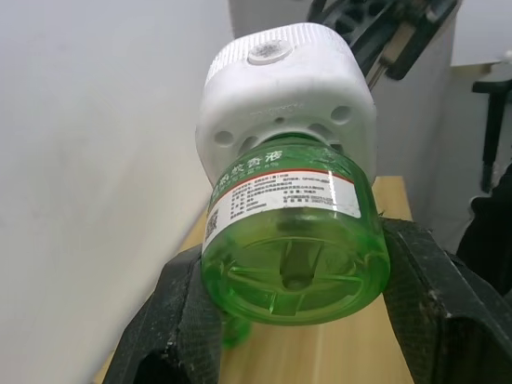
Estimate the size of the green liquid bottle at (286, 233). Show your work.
True size ~ 4.6 cm
Endpoints: (265, 142), (308, 323)
Size in the image = sqrt((308 - 265)**2 + (323 - 142)**2) = 186 px
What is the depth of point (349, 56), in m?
0.108
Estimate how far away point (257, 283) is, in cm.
8.1
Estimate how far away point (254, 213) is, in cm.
7.3
